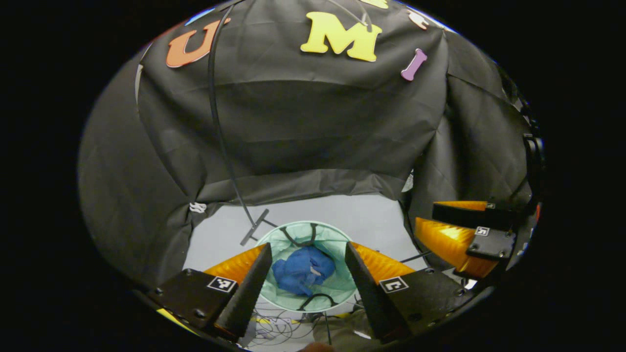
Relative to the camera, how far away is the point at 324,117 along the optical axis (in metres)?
0.618

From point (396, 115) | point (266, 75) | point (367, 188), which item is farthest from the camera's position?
point (367, 188)

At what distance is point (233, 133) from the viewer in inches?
21.61

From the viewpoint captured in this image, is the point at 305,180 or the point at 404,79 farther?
the point at 305,180

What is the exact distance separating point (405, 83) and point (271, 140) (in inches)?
28.78

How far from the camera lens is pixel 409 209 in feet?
3.209

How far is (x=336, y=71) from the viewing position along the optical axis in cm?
46.4

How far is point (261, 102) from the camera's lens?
19.47 inches

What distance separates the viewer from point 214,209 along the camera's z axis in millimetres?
762

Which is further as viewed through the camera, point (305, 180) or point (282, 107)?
point (305, 180)

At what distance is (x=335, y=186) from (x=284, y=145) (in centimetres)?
51.8

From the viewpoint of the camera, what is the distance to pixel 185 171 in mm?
559

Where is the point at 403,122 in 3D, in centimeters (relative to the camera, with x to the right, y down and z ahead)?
(49.4, -34.2, 68.9)

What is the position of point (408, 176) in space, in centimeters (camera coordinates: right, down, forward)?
(72.0, -1.4, 100.8)

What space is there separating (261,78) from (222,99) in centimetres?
16.5

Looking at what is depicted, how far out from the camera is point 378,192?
3.772 feet

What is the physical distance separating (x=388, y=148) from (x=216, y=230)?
43.63 inches
